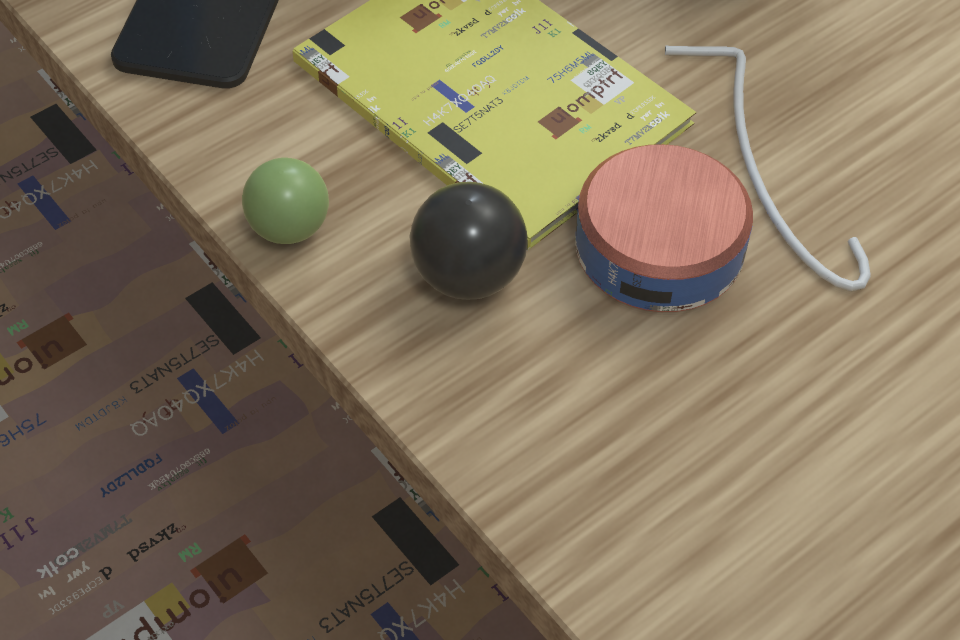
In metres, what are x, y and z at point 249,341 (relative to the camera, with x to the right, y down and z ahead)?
(-0.244, 0.023, 1.633)

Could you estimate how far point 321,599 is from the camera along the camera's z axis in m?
1.46

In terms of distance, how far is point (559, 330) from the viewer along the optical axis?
745 mm

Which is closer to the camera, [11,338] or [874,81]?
[874,81]

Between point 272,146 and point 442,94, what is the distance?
9.5 cm

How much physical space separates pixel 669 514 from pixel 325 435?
0.91 m

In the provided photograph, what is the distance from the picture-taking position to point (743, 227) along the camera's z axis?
0.74 meters

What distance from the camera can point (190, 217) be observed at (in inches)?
31.25

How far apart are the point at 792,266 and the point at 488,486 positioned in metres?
0.20

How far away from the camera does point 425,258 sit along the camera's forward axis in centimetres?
72.3

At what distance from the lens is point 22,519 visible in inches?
59.33

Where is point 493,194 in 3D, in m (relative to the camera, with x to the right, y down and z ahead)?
(0.006, -0.059, 0.725)

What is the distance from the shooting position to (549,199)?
2.562 feet

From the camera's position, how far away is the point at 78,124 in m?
1.81

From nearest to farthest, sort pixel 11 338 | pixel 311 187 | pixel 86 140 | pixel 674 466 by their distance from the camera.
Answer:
pixel 674 466 < pixel 311 187 < pixel 11 338 < pixel 86 140

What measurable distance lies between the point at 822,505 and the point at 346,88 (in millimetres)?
335

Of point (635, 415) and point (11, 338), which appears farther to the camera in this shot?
point (11, 338)
